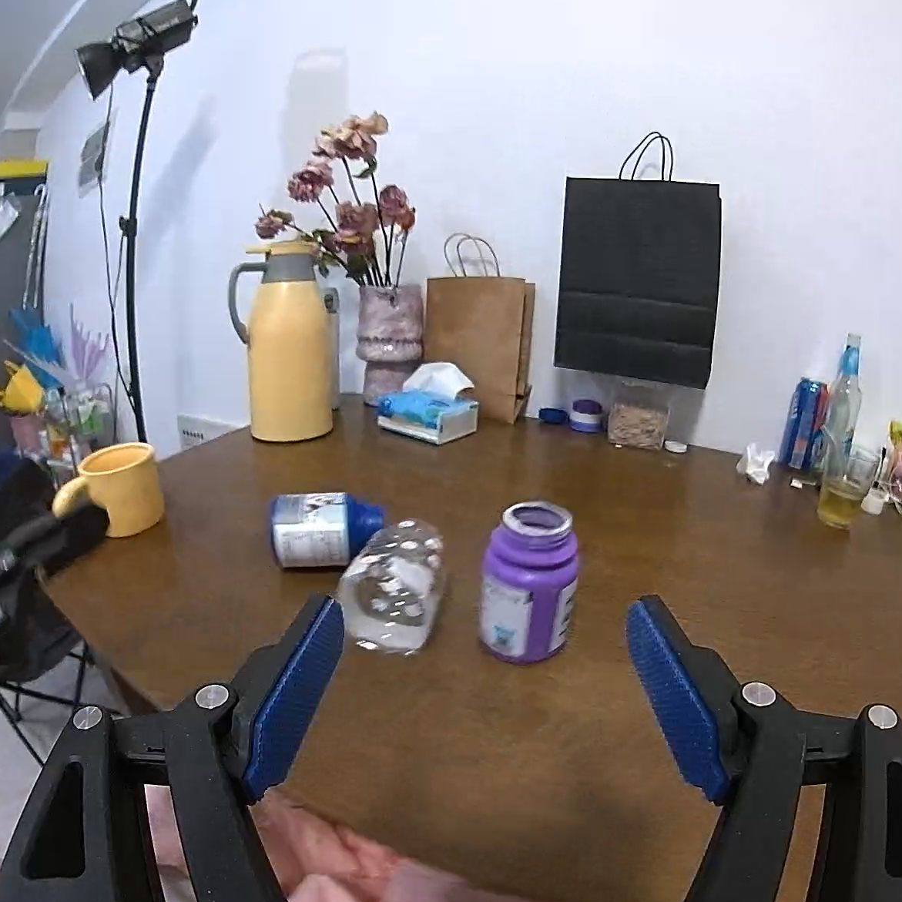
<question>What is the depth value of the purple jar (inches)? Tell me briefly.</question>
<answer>I'd say 11.2 inches.</answer>
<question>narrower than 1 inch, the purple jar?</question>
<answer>no</answer>
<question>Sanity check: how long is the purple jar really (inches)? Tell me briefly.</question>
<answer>About 4.3 inches, I think.</answer>
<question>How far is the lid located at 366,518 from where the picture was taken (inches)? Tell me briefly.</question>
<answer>15.0 inches or so.</answer>
